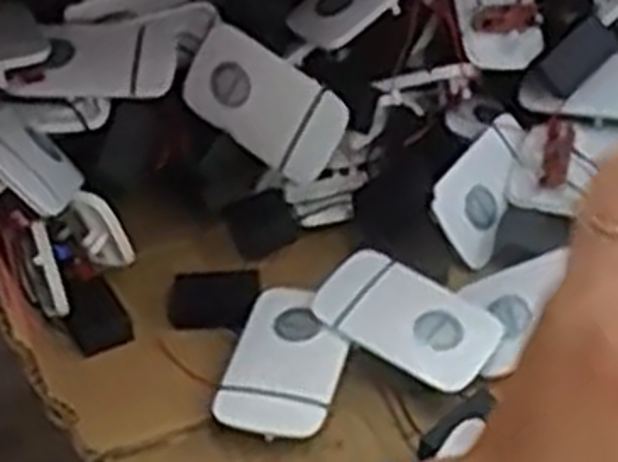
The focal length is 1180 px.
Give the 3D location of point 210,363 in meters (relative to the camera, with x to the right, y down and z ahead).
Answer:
(-0.053, 0.072, 0.648)

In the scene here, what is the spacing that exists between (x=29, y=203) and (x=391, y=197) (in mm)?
217

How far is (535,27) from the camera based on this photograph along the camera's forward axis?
710 mm

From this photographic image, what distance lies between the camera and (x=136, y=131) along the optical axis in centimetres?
66.9

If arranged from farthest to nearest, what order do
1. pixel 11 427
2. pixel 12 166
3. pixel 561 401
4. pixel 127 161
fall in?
pixel 11 427
pixel 127 161
pixel 12 166
pixel 561 401

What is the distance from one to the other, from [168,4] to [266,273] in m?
0.171

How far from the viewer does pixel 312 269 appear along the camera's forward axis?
70.1cm

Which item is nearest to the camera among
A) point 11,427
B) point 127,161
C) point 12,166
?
point 12,166

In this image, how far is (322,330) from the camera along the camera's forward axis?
2.065 ft

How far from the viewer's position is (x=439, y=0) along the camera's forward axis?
0.696m

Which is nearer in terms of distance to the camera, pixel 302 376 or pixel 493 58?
pixel 302 376

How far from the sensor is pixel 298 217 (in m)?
0.711

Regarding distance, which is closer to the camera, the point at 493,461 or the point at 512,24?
the point at 493,461

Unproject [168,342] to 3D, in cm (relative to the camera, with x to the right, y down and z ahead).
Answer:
(-7.8, 6.2, 66.0)

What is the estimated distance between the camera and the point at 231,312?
658 millimetres

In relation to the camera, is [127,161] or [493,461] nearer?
[493,461]

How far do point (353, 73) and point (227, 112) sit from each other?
0.086 metres

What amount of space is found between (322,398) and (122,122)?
194mm

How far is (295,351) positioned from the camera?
62.6 centimetres

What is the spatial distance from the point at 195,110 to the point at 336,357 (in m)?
0.171

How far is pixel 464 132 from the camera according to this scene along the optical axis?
2.431ft

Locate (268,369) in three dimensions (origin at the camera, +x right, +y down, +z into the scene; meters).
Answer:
(-0.021, 0.073, 0.621)

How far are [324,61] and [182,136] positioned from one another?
0.097m
